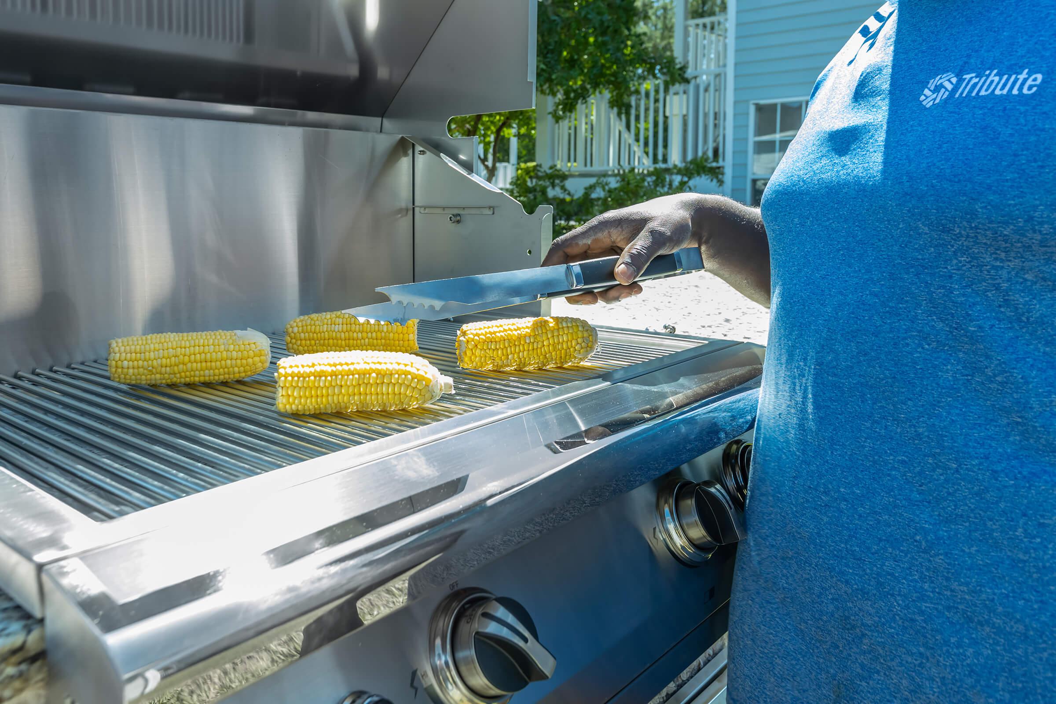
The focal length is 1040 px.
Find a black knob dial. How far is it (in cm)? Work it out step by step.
Pixel: (697, 519)
Endpoints: (657, 501), (740, 538)
Size in pixels = sqrt((740 - 657)**2 + (538 - 501)**2) = 91 px
True size ~ 7.3 cm
Distance from the camera = focal length * true size / size in pixels = 1040 * 7.3 / 91 = 83.4 cm
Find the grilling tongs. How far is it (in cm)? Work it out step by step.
Pixel: (513, 288)
Endpoints: (346, 310), (700, 260)
Size in pixels = sqrt((700 - 346)**2 + (310 - 260)**2) = 358 px
True size ~ 32.6 cm
Distance from the camera = focal length * true size / size in pixels = 1040 * 32.6 / 358 = 94.7 cm
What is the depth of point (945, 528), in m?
0.707
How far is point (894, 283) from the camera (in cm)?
72.4
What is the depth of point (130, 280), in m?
1.091
